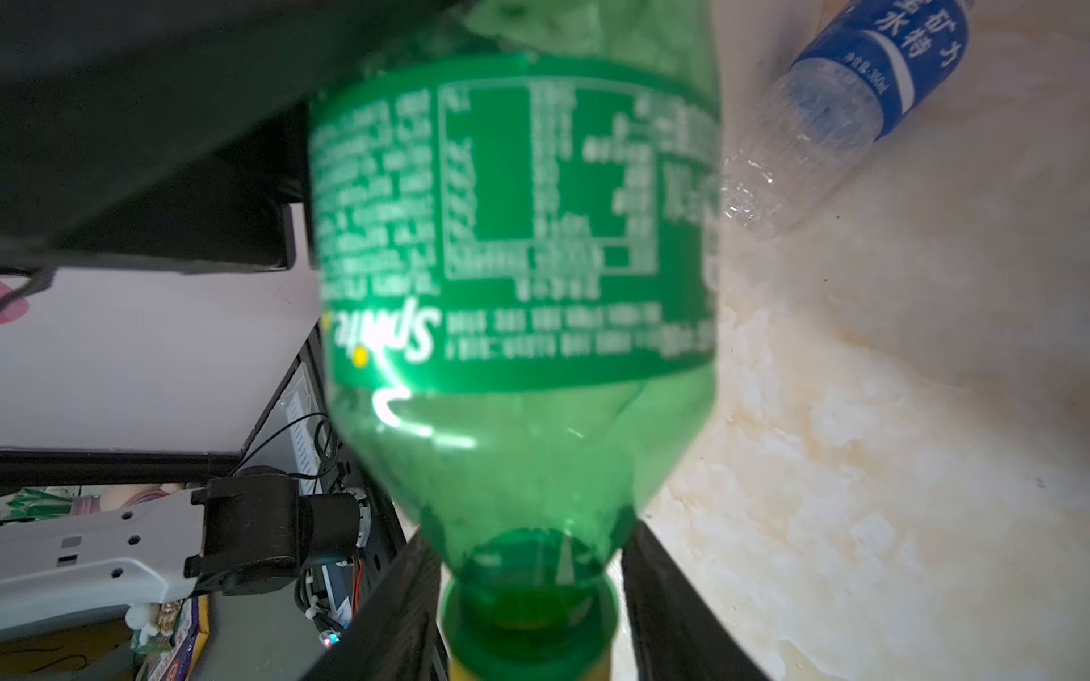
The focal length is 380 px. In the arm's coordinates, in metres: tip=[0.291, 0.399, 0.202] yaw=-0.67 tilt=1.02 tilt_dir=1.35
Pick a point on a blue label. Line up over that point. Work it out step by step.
Blue label: at (902, 41)
Where the gripper would land: (699, 513)
Gap right in the image ~ 0.145 m
Gap up in the image ~ 0.198 m
Image right, in the arm's axes = (cos(yaw), sin(yaw)) = (cos(-0.67), sin(-0.67)) = (0.784, -0.621)
Image up, in the arm's axes = (-sin(yaw), cos(yaw)) = (0.621, 0.784)
Move = gap right * image right + gap up * image up = 0.145 * (0.784, -0.621) + 0.198 * (0.621, 0.784) = (0.237, 0.065) m
Goal = tip + move = (0.291, 0.399) + (0.237, 0.065) = (0.528, 0.464) m
Length of the move = sqrt(0.237**2 + 0.065**2) = 0.246 m
Lined up before moving (within 0.02 m)? 0.246 >= 0.02, so no
